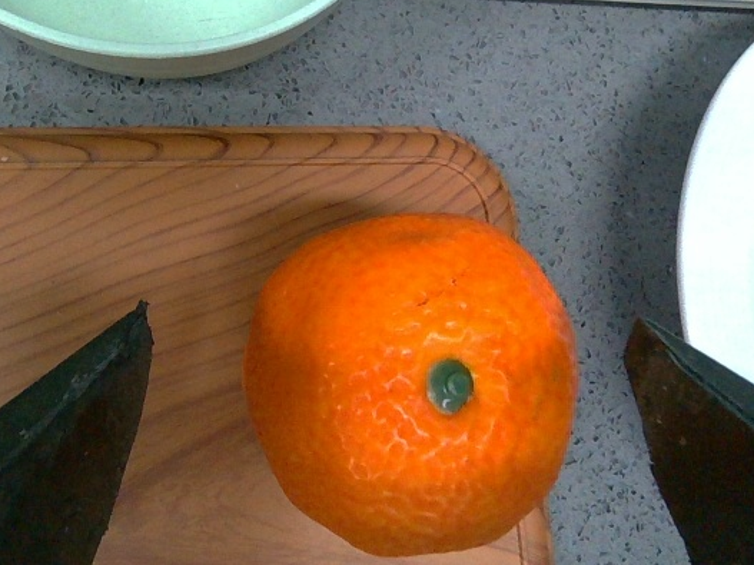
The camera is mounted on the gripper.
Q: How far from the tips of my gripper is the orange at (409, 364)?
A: Distance is 0.7 cm.
